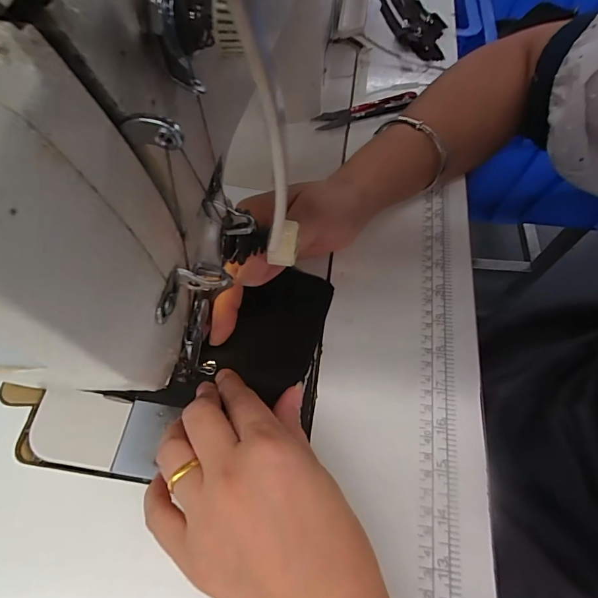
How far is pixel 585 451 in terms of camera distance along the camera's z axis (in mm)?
342

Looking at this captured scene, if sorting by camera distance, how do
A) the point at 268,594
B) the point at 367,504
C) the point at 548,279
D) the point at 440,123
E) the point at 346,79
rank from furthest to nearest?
the point at 548,279 > the point at 346,79 > the point at 440,123 > the point at 367,504 > the point at 268,594

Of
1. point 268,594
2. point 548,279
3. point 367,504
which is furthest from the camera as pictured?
point 548,279

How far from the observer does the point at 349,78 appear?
1.412 ft

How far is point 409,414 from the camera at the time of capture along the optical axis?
258mm

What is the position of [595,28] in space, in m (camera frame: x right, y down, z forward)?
(0.210, -0.191, 0.271)

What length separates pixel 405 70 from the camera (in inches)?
17.16

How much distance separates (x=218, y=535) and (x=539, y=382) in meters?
0.37

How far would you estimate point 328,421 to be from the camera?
256mm

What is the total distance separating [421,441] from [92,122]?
0.805 feet

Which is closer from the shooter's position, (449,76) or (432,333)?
(432,333)

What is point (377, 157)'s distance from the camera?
0.28 metres

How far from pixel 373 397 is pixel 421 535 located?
0.271 feet

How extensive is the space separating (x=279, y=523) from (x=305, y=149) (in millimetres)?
312

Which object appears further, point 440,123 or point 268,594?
point 440,123

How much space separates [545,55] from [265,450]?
358 millimetres

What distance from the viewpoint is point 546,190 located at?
582 mm

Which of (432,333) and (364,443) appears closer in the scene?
(364,443)

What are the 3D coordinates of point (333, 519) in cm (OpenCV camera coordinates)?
(1.6, 10.2, 17.9)

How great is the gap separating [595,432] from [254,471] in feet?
1.02

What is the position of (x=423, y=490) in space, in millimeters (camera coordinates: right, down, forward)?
(76, 117, 237)

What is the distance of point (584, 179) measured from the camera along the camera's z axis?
0.31 metres

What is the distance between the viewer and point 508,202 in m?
0.61
